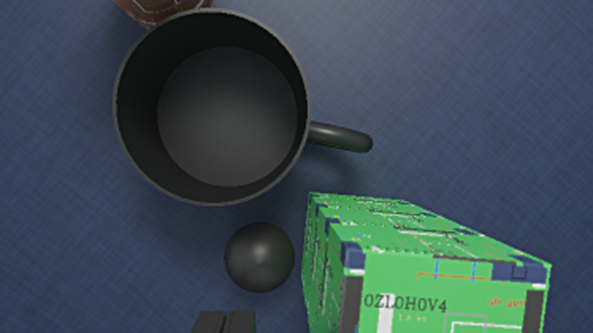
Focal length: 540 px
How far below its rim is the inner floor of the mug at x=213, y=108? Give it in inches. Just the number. 3
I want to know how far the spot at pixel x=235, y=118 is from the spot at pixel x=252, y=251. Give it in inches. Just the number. 3
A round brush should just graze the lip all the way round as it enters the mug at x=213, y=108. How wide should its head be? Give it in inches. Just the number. 3
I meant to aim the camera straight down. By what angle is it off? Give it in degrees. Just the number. 3
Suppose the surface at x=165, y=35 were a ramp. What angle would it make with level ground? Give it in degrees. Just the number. 89
